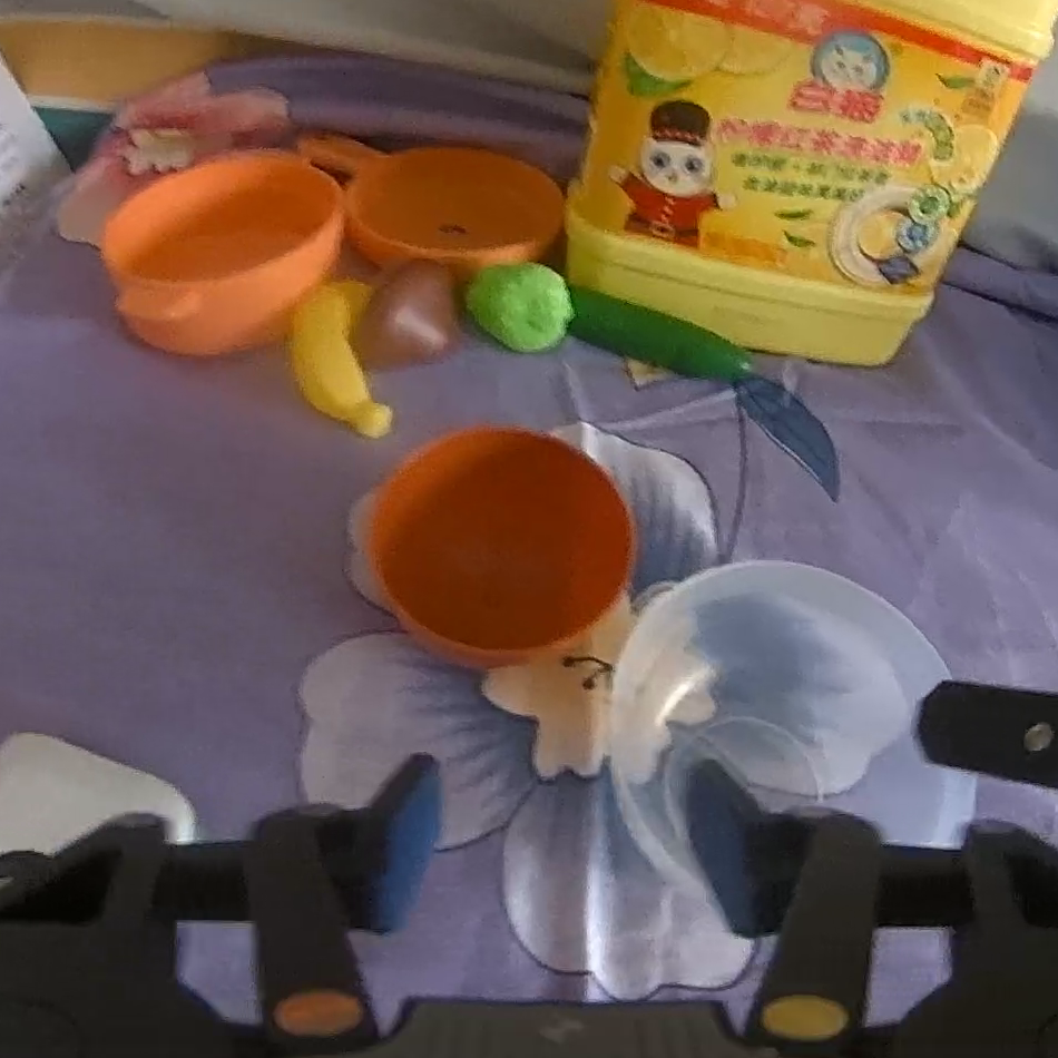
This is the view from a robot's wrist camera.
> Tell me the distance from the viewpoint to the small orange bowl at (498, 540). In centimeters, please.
It's roughly 22.0 centimeters from the lens.
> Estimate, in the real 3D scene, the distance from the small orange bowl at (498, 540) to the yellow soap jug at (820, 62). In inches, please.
Approximately 7.1 inches.
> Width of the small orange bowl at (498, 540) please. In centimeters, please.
The small orange bowl at (498, 540): about 6.5 centimeters.
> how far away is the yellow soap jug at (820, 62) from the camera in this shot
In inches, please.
It's roughly 8.4 inches from the lens.
